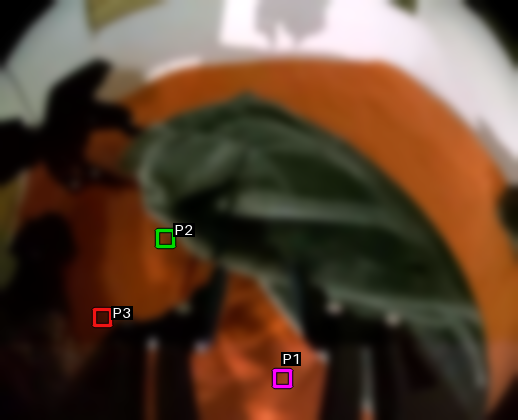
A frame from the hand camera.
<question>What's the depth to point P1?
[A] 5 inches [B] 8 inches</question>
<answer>[A] 5 inches</answer>
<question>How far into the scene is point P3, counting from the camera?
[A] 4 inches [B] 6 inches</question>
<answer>[B] 6 inches</answer>
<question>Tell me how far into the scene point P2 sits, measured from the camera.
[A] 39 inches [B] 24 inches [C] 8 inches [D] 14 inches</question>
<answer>[C] 8 inches</answer>
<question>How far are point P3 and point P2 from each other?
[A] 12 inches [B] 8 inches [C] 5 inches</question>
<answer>[C] 5 inches</answer>
